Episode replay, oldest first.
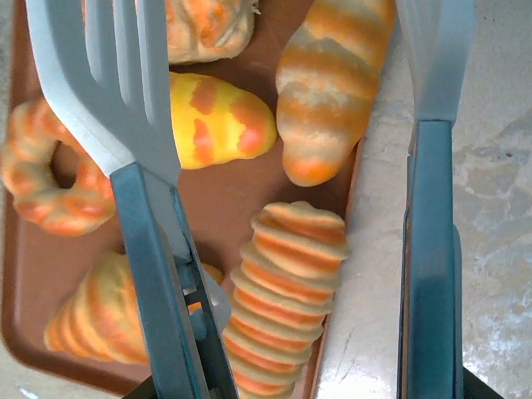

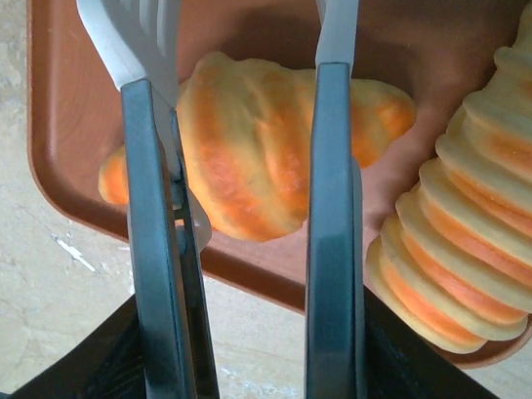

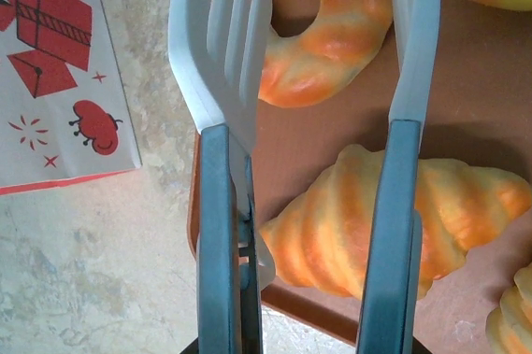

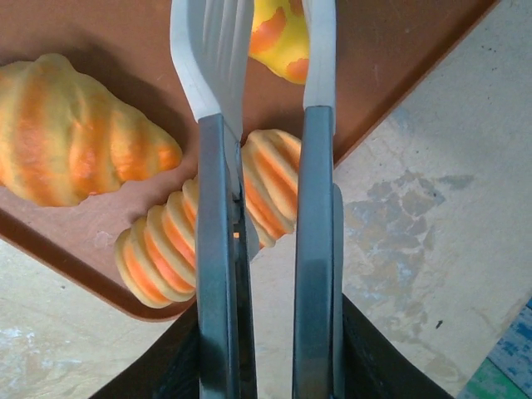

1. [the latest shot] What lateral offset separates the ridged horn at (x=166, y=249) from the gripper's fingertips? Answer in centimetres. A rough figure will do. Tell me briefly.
About 6 cm to the left, I think.
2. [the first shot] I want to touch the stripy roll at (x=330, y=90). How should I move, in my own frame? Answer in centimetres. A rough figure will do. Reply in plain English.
1 cm to the right, 5 cm up and 16 cm forward in the gripper frame.
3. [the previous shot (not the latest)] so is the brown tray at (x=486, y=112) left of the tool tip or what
No
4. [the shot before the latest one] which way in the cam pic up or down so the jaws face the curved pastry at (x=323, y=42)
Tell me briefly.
Up, toward the curved pastry at (x=323, y=42).
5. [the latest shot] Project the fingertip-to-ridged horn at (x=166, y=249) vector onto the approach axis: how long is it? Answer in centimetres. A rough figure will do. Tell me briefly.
Close to 9 cm.
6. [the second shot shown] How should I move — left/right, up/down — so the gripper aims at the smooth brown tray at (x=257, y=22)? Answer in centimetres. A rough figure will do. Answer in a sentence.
I'd say 0 cm to the right and 5 cm up.
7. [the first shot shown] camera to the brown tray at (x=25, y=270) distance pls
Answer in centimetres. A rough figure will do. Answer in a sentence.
The depth is 32 cm.
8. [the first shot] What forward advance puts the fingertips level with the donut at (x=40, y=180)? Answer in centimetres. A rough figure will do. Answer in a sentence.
The donut at (x=40, y=180) is 20 cm ahead.
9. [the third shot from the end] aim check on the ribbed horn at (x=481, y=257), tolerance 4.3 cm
No
